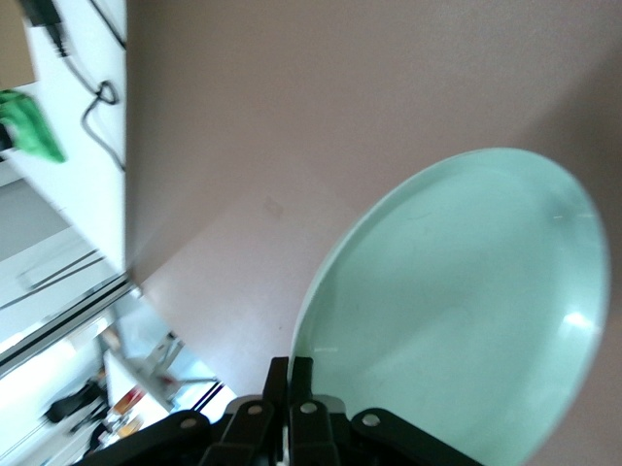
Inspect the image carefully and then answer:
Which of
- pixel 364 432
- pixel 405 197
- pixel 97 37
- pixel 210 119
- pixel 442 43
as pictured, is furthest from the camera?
pixel 97 37

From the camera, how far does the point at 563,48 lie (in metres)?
0.23

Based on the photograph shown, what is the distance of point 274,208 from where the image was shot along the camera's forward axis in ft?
1.56

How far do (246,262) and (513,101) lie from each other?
0.44 meters

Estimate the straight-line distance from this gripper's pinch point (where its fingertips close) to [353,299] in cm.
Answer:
4.4

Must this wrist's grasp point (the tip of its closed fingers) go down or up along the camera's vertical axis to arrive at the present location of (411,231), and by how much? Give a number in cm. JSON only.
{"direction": "up", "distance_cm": 6.5}

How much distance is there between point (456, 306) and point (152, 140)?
515 millimetres

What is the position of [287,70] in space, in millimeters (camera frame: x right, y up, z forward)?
(-25, 156, 351)

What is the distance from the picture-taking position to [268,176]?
0.45 m

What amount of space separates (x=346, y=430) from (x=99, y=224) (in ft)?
3.17

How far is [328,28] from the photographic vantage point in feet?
1.00

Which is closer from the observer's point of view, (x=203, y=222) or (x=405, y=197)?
(x=405, y=197)

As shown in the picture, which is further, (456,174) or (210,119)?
(210,119)

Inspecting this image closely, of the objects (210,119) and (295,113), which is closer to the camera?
(295,113)

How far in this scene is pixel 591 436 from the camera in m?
0.38

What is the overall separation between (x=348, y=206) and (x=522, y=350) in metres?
0.22

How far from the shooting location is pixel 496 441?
8.62 inches

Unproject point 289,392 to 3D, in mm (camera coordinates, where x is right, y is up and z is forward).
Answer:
(-9, -54, 131)

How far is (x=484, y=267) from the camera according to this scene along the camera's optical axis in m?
0.20

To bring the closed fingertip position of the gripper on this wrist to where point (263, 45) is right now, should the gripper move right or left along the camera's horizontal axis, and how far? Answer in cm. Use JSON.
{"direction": "left", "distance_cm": 3.7}

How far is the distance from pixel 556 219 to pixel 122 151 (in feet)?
2.11

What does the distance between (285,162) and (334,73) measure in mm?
123

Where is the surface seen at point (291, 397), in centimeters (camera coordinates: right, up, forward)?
(-0.8, -5.5, 12.8)

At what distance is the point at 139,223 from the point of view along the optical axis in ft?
2.51

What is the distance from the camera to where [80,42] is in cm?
53.0

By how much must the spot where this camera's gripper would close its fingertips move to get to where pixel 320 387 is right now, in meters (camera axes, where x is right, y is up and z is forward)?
(0.013, -0.006, 0.005)

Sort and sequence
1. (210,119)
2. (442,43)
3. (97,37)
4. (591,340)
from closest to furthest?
(591,340) → (442,43) → (210,119) → (97,37)
